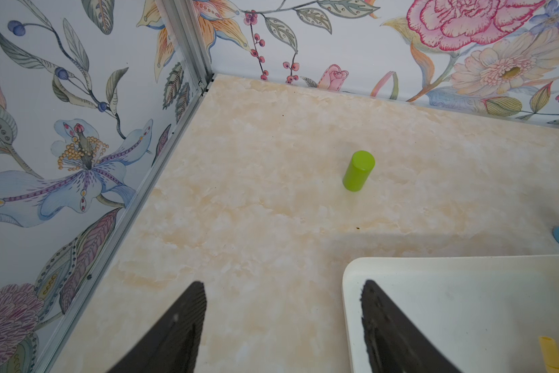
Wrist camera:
* **forward gap from the jaw tips along the tool axis to the green cylinder (millimetres):** 194
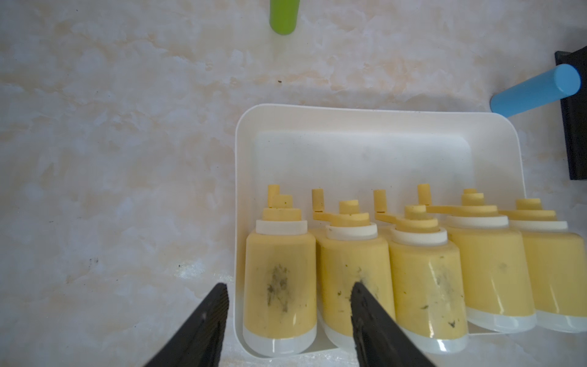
* **forward gap from the jaw tips along the tool axis to the green upright cylinder (millimetres):** 190
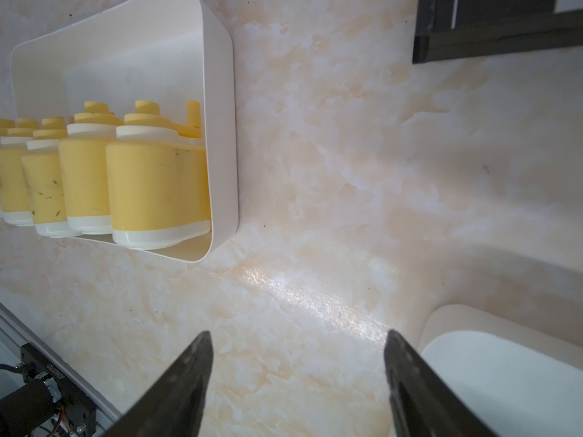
* **forward gap from the jaw tips along the tool axis to the black checkerboard @ (524, 34) (millimetres):** 78
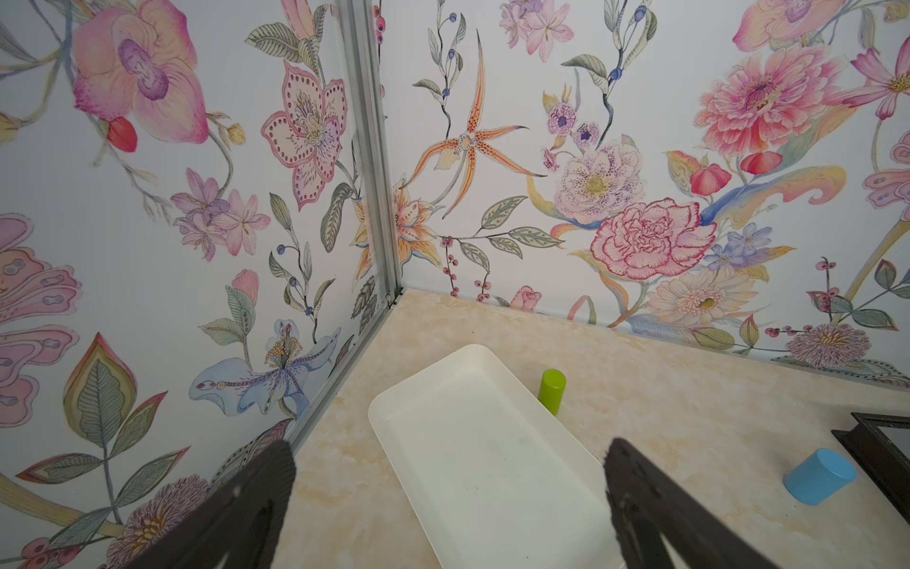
* **forward gap from the jaw tips along the tool axis to the green cylinder @ (553, 392) (millimetres):** 235
